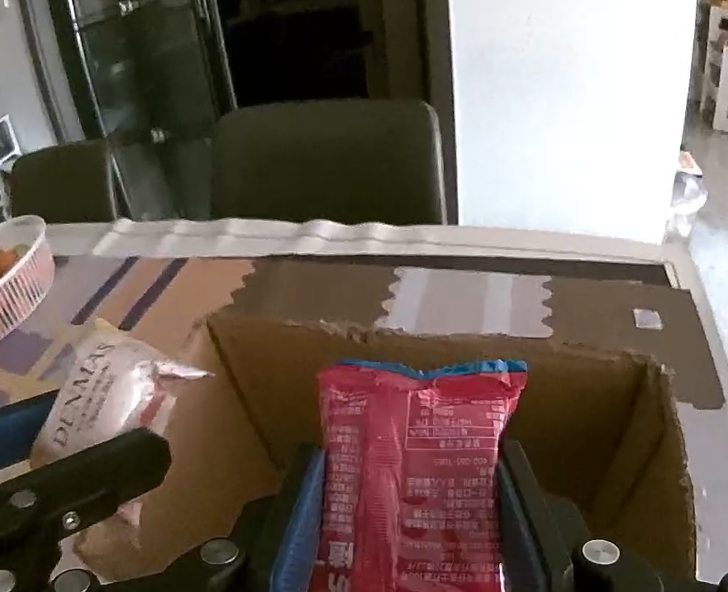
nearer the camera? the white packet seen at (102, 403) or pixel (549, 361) Between the white packet seen at (102, 403) and pixel (549, 361), the one closer to the camera is the white packet seen at (102, 403).
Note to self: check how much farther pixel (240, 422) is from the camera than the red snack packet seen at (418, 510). The depth of pixel (240, 422) exceeds that of the red snack packet seen at (418, 510) by 20 centimetres.
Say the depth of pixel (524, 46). The camera is separated from pixel (524, 46) by 108 centimetres.
